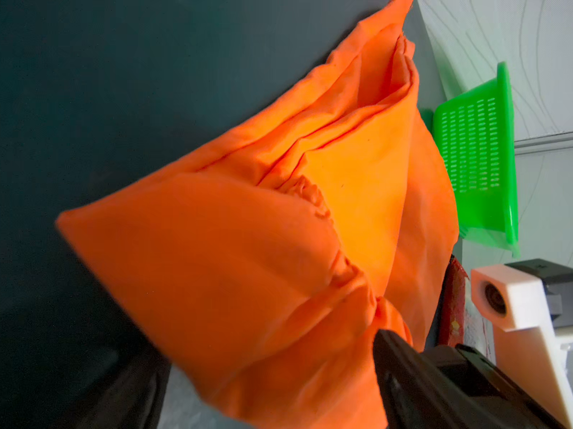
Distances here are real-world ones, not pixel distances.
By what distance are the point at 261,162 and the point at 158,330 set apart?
79 mm

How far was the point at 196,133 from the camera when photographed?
10.4cm

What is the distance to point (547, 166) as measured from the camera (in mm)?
639

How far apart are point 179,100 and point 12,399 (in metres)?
0.104

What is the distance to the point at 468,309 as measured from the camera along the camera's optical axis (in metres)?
0.427

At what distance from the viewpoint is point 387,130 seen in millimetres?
186

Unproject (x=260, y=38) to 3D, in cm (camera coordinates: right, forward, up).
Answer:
(-1.5, 13.1, 9.2)

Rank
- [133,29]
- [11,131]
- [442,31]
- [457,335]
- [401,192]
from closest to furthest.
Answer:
[11,131] < [133,29] < [401,192] < [457,335] < [442,31]

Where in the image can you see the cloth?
(229, 260)

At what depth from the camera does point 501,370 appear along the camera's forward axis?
16.8 centimetres

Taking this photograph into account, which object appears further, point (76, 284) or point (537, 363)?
point (537, 363)

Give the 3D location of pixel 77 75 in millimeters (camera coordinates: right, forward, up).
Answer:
(-68, 73, 42)

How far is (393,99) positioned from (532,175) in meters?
0.715

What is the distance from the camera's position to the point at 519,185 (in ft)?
2.185

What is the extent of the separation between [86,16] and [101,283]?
8.4 centimetres

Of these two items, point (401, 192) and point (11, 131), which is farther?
point (401, 192)

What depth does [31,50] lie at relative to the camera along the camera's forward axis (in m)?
0.065

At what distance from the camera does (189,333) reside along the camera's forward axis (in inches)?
3.04
